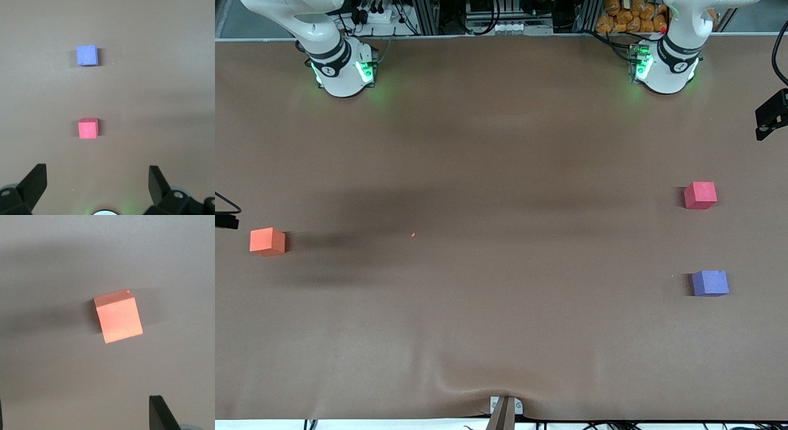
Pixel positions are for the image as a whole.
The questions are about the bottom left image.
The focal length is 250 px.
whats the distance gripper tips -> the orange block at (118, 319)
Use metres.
0.217
